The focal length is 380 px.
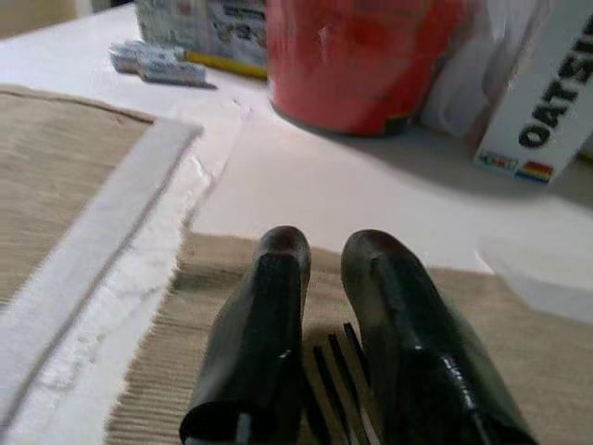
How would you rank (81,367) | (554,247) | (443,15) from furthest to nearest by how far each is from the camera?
(443,15) > (554,247) > (81,367)

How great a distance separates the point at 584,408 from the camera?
0.11 m

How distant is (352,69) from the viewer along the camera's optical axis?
0.21 m

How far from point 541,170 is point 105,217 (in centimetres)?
22.9

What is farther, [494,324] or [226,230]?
[226,230]

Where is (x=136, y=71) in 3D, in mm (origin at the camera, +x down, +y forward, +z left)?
(-110, 278, 119)

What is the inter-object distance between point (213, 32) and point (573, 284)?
11.35 inches

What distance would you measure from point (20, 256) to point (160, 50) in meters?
0.22

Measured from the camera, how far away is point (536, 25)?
17.9 centimetres

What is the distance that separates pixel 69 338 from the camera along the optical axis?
0.10m

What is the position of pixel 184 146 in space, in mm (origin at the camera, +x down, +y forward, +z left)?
(-39, 198, 59)

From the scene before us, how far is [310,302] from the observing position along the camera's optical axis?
0.402 feet

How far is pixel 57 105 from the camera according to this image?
0.685ft

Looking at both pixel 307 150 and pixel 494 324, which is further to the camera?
pixel 307 150

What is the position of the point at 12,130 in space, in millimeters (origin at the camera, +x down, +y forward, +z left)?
(-43, 181, 138)

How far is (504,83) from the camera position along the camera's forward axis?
0.20 m

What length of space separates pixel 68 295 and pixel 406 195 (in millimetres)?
152

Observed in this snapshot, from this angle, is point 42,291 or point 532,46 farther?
point 532,46

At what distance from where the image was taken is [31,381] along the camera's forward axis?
0.09 metres

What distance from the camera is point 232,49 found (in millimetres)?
298

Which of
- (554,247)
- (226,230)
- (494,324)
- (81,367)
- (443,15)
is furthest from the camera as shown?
(443,15)

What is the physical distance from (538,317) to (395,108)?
14.3 cm

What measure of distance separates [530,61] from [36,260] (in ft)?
0.76
